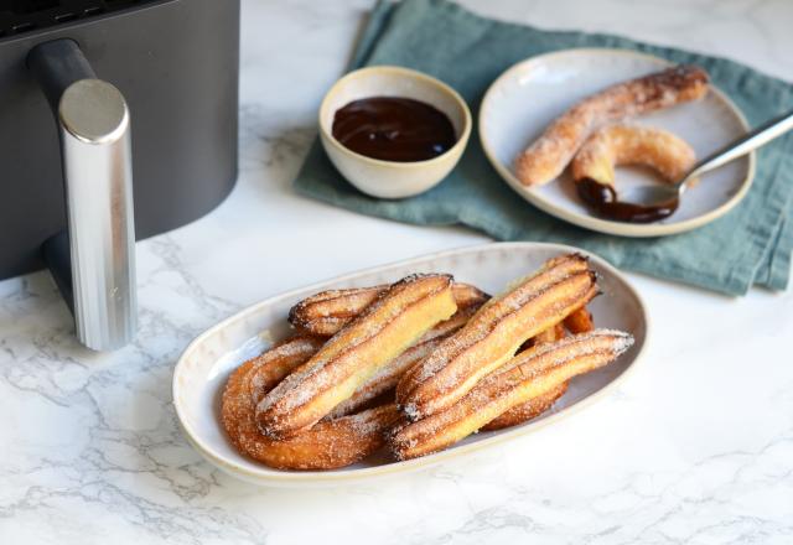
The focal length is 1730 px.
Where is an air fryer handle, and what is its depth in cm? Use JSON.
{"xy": [92, 196], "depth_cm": 79.7}
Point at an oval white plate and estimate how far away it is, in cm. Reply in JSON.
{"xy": [270, 325], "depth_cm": 88.6}
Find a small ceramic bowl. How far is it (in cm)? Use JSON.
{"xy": [392, 170], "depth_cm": 96.3}
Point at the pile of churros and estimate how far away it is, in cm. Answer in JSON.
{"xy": [415, 366], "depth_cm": 84.5}
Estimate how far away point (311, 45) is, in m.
1.108
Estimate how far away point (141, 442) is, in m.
0.861
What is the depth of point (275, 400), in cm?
82.0
